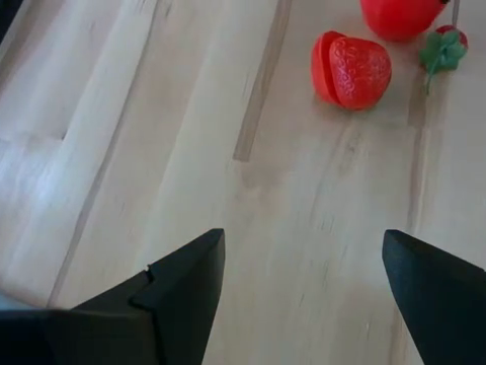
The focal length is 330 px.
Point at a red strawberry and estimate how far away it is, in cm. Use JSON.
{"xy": [349, 64], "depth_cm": 19.0}
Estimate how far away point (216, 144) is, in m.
0.230
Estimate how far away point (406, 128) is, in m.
0.215
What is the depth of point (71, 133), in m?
0.247
